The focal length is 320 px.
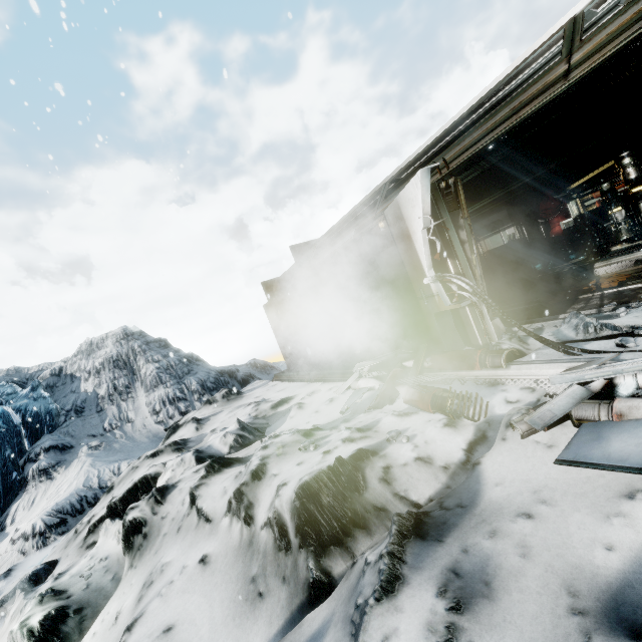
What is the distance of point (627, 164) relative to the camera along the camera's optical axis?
25.8 feet

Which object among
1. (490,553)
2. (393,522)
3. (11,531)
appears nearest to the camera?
(490,553)

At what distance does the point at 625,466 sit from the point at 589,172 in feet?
34.5

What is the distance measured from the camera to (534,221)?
41.0 ft

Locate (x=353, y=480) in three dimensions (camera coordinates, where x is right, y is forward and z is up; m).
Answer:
(0.31, 3.09, -1.54)

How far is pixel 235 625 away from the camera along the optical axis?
262 cm

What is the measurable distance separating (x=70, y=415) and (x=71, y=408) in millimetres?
518

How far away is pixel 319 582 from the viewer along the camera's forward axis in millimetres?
2537

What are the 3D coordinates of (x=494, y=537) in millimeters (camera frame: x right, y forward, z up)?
(1153, 2139, -1440)

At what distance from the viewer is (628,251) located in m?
8.52

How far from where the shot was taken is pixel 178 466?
587cm

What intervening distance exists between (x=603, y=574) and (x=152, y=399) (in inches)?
551

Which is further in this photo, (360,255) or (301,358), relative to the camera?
(301,358)

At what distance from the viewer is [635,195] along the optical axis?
313 inches

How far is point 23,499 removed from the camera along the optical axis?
31.1 feet

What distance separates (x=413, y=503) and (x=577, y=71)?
463cm

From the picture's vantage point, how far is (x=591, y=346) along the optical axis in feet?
11.8

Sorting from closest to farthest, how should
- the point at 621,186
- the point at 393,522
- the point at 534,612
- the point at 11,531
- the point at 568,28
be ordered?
the point at 534,612, the point at 393,522, the point at 568,28, the point at 11,531, the point at 621,186

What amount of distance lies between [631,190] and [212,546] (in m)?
11.6

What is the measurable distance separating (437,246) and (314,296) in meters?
4.61

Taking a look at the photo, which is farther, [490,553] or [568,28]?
[568,28]

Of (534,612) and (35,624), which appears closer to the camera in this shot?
(534,612)

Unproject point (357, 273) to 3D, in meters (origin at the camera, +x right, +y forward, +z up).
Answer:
(0.79, 6.97, 1.03)
